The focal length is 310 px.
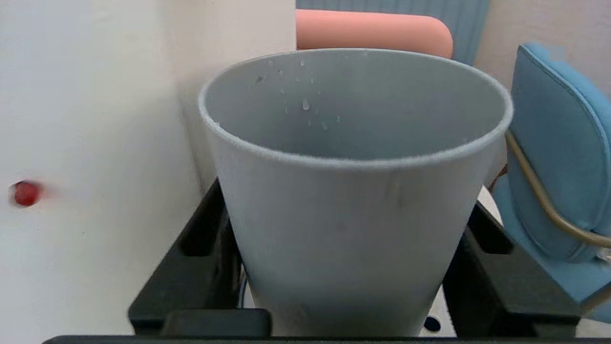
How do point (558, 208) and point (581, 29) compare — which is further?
point (581, 29)

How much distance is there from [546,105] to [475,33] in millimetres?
358

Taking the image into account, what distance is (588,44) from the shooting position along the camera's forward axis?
2.422 ft

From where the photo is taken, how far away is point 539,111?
1.800 feet

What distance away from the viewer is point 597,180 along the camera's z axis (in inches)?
16.96

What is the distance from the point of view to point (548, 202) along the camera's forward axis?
52.7cm

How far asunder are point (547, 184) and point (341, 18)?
0.61 meters

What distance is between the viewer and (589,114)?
1.386ft

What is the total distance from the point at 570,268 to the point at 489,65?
1.738ft

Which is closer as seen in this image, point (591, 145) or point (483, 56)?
point (591, 145)

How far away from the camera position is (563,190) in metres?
0.49

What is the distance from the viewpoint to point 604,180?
42.2cm

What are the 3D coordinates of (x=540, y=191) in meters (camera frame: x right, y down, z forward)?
(0.418, 0.024, 0.546)

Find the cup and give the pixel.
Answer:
[352,190]

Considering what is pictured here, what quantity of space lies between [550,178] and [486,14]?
0.47m

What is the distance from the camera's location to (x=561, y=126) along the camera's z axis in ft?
1.59

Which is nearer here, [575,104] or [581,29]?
[575,104]

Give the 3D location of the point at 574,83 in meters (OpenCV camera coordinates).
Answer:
(0.401, -0.140, 0.455)
